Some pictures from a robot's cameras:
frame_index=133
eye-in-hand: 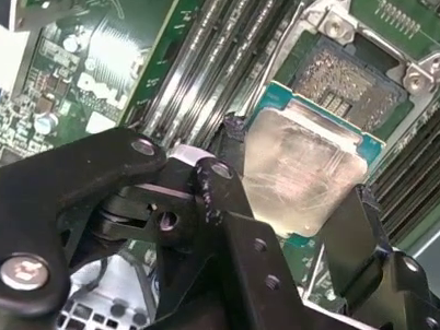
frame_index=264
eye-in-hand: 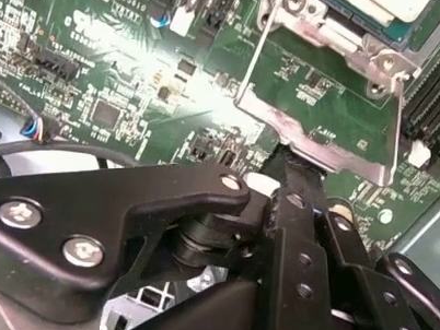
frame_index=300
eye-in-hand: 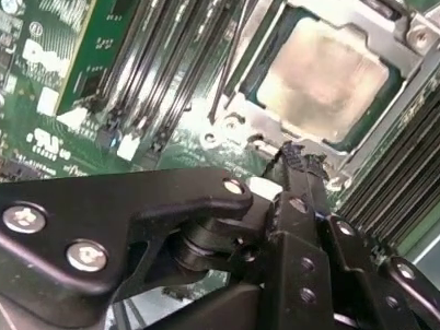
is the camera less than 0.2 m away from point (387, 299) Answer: yep
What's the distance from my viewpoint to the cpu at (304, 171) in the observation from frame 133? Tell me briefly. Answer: Roughly 0.145 m from the viewpoint.
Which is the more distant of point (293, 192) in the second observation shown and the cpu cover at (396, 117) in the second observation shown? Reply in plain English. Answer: Looks like the cpu cover at (396, 117) in the second observation shown.
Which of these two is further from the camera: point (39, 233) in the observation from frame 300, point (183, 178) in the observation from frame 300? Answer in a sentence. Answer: The farther one is point (183, 178) in the observation from frame 300.
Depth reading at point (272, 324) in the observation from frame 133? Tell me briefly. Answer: Close to 0.067 m.
